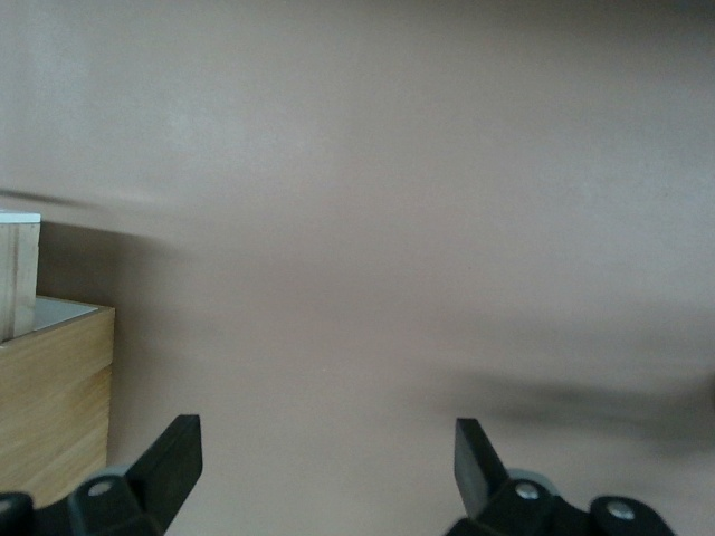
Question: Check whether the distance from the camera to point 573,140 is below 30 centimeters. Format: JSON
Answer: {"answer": false}

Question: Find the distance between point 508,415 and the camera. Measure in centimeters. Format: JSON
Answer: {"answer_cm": 52.9}

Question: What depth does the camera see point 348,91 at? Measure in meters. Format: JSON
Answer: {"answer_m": 0.486}

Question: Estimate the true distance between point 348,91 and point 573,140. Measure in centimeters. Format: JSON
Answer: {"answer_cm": 25.9}

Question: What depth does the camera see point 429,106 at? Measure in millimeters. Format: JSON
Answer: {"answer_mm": 483}

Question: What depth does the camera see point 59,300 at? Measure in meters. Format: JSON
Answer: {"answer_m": 0.534}

